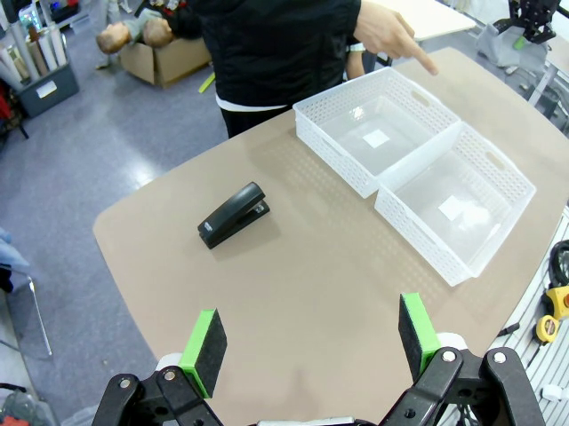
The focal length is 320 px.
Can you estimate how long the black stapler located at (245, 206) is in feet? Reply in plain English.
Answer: The length of the black stapler located at (245, 206) is about 0.4 ft.
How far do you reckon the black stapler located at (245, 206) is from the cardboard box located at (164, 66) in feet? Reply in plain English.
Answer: The distance from the black stapler located at (245, 206) to the cardboard box located at (164, 66) is 6.5 ft.
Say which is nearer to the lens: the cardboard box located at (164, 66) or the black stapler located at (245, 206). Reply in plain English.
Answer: Looking at the cardboard box located at (164, 66) and the black stapler located at (245, 206), the camera sits closer to the black stapler.
